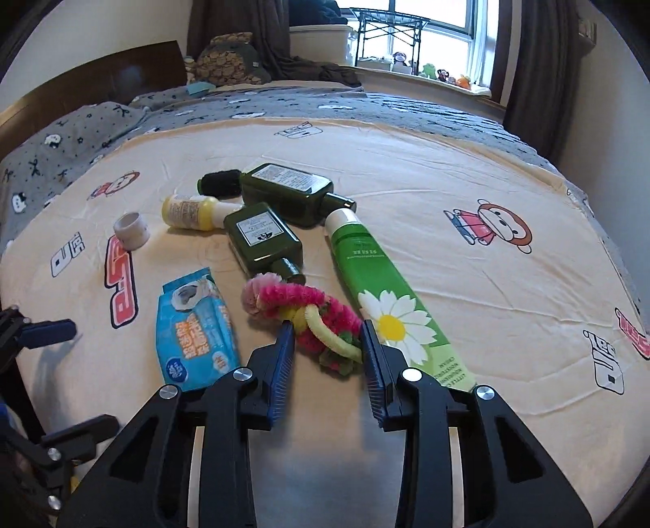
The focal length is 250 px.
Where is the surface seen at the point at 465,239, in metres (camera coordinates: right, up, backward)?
(0.131, 0.025, -0.205)

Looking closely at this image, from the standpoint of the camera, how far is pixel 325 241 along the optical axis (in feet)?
0.66

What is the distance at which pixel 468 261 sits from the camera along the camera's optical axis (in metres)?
0.18

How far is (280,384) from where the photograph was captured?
82 millimetres

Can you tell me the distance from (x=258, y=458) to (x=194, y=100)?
1.24 m

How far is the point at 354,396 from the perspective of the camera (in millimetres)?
115

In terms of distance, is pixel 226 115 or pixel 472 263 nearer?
pixel 472 263

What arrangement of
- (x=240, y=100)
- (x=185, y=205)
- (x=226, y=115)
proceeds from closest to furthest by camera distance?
(x=185, y=205)
(x=226, y=115)
(x=240, y=100)

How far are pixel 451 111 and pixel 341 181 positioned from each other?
0.94 m

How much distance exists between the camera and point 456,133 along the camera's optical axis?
0.46 metres

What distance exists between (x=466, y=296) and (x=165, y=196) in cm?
34.1

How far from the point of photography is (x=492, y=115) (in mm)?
1056

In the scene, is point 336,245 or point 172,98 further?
point 172,98

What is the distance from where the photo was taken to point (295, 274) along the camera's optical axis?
0.15 meters

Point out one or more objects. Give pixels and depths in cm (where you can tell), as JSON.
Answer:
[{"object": "white tape roll", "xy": [131, 229], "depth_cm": 17.7}, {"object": "cream bed cover", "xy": [466, 292], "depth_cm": 16.2}, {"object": "grey patterned blanket", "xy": [284, 105], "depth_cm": 59.5}, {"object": "dark headboard", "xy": [102, 81]}, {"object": "yellow bottle", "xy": [191, 211], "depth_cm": 19.1}, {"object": "green daisy tube", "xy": [385, 301], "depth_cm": 14.4}]

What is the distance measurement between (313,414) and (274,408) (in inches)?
1.90

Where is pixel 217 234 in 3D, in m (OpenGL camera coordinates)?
(-0.093, 0.028, -0.205)

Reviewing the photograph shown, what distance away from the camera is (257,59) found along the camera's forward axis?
115.5cm
